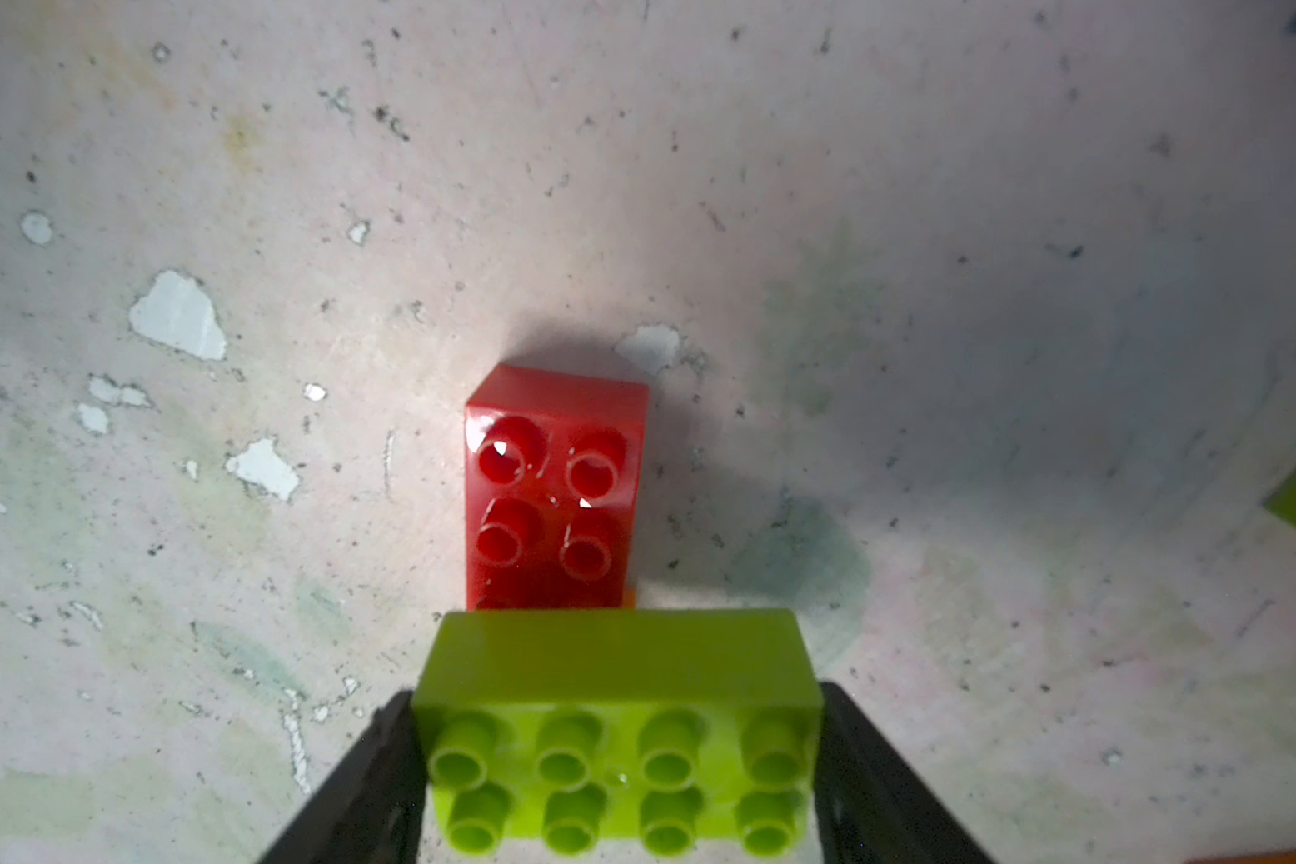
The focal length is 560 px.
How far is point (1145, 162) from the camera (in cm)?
9.3
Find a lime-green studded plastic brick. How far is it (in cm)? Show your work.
Pixel: (597, 723)
Edge pixels: (421, 733), (819, 733)
Size in pixels = 819 - 421 = 398 px
True size ≈ 5.8 cm
Depth = focal length × true size / size in pixels = 560 × 5.8 / 398 = 8.2 cm
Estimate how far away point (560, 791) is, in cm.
8.4
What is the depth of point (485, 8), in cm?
9.6
